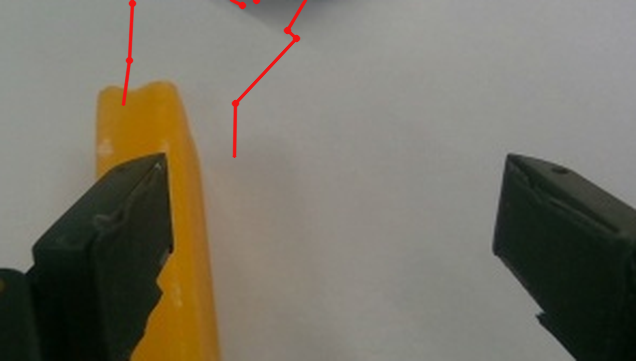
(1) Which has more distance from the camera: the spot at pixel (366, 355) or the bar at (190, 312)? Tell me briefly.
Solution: Probably the spot at pixel (366, 355).
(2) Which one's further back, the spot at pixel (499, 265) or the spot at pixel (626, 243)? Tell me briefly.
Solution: The spot at pixel (499, 265), by depth.
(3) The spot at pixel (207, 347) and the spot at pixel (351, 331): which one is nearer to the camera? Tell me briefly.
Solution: Going with the spot at pixel (207, 347).
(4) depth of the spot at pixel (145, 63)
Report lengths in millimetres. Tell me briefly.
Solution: Around 253 millimeters.
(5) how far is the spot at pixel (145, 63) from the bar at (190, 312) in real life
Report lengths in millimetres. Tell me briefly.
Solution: Best guess: 165 millimeters.
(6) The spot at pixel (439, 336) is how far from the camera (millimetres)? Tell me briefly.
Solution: Close to 200 millimeters.
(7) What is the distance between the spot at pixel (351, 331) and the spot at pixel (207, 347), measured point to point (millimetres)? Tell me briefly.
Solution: I'd say 67 millimeters.
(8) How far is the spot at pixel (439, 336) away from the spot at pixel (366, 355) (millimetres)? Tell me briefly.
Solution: Around 32 millimeters.
